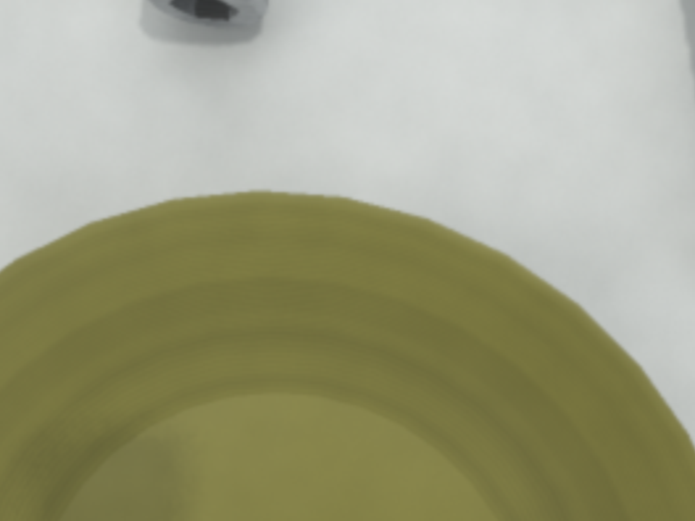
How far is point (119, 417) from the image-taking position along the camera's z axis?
0.22 metres

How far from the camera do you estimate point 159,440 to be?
0.712 ft

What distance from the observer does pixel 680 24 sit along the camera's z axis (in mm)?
220

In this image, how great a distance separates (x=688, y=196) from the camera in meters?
0.22

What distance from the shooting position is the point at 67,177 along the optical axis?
0.23 m

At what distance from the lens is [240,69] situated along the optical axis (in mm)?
228

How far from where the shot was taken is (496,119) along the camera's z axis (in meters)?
0.22

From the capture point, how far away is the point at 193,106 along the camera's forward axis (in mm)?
228

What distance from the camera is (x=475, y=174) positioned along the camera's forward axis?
0.22 metres

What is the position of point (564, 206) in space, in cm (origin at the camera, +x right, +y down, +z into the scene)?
(5.8, -1.4, 21.9)

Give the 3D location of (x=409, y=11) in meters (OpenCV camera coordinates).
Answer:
(0.017, -0.065, 0.226)
